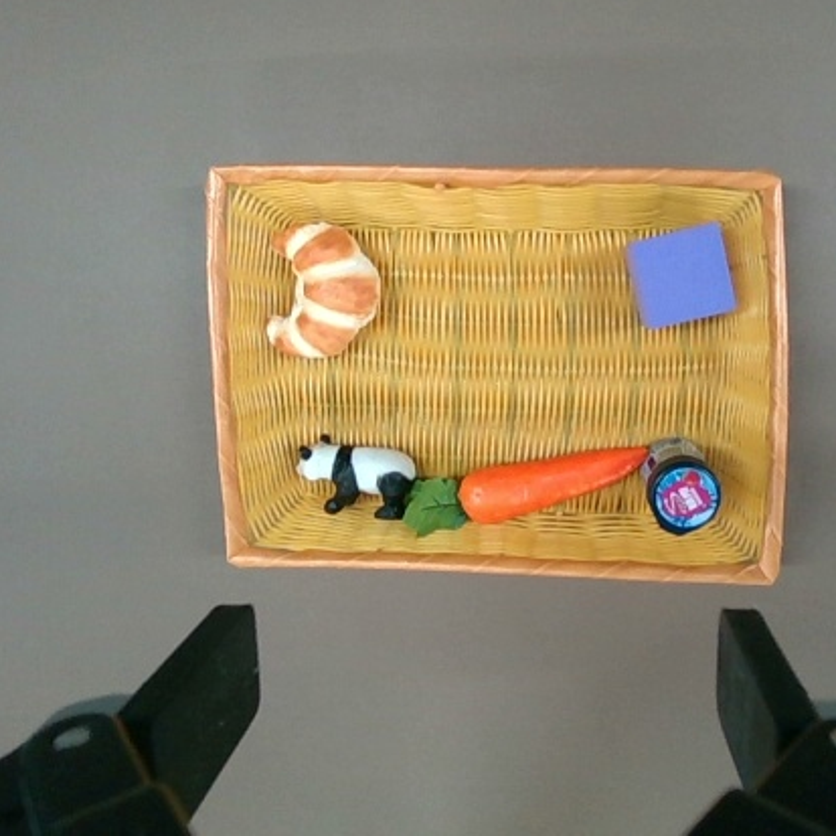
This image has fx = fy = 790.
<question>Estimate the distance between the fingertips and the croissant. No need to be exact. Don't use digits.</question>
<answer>Seventeen inches</answer>
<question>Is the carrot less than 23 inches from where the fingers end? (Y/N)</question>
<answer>Y</answer>
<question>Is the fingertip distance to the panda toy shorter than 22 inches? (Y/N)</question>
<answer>Y</answer>
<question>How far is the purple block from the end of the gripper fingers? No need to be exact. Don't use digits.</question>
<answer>Sixteen inches</answer>
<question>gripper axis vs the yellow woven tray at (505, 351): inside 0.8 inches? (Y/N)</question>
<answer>N</answer>
